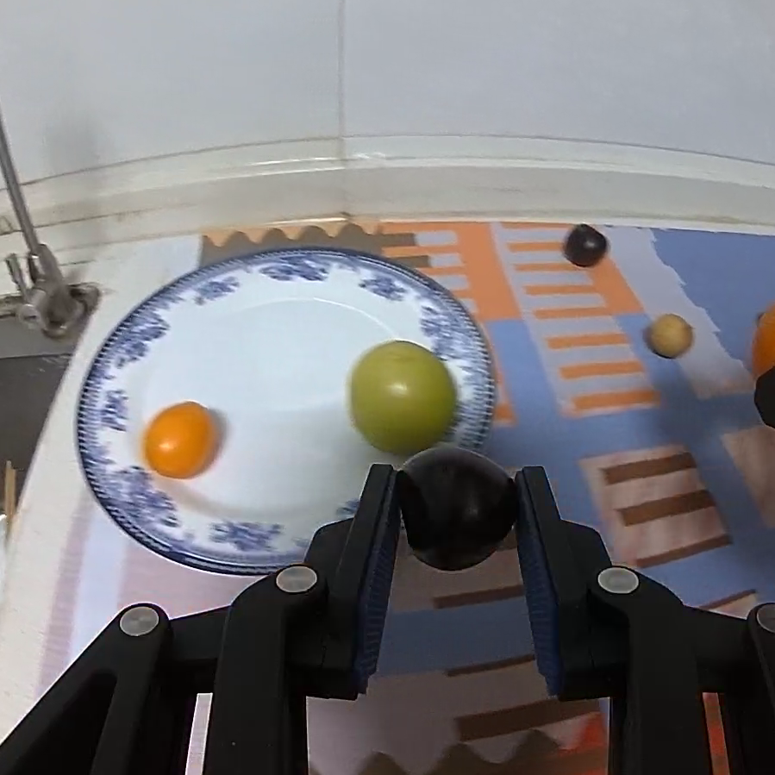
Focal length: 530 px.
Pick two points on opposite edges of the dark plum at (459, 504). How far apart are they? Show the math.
Real span ≈ 2.8 cm
Edges: (446, 444), (473, 566)
Span in pixels = √((473 - 446)² + (566 - 444)²) = 125 px
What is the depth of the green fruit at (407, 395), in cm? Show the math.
Real span ≈ 4.6 cm
Edges: (349, 415), (454, 380)
Span in pixels = √((454 - 349)² + (415 - 380)²) = 111 px
Distance = focal length · real span / span in pixels = 530 · 4.6 / 111 = 22.0 cm
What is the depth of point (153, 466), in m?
0.20
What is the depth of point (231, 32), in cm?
28.8
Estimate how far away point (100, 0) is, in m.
0.24
